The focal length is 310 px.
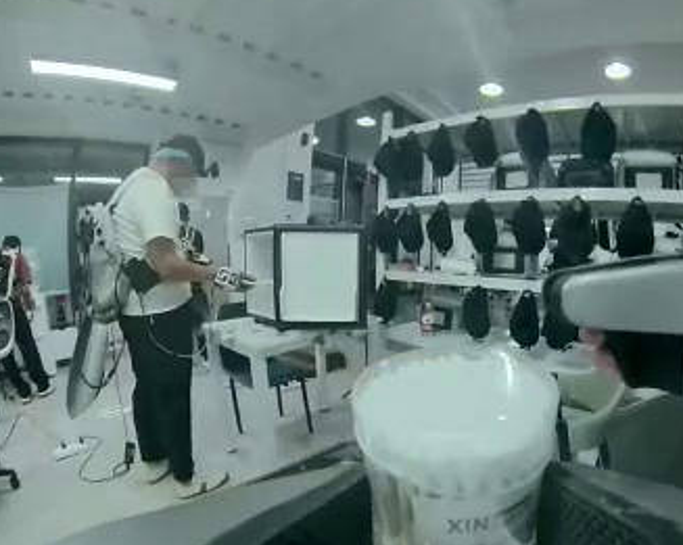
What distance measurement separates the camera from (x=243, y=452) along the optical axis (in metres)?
1.809

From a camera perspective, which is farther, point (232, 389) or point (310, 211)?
point (310, 211)

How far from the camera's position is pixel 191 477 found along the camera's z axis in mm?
1577

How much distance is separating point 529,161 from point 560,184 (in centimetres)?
27.9

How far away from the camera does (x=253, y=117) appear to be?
424.2 centimetres

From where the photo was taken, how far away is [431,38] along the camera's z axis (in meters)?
2.220

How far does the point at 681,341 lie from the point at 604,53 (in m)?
2.856

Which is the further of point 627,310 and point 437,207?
point 437,207

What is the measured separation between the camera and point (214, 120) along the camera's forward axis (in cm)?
433.3

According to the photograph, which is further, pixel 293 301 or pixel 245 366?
pixel 245 366

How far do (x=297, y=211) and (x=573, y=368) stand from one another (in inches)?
189.29

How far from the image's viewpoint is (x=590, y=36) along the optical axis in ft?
4.998

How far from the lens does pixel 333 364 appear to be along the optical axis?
3.116 meters

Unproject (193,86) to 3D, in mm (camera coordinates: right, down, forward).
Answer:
(-1724, -2031, 3392)

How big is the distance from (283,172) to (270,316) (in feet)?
13.281

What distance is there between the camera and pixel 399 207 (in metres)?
1.826

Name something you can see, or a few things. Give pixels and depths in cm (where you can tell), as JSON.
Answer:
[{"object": "cotton swab container", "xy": [456, 487]}, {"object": "white shirt", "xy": [149, 214]}, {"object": "monitor", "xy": [322, 276], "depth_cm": 143.0}]

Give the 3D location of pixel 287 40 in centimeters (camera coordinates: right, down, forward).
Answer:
(-57.3, -197.5, 256.2)
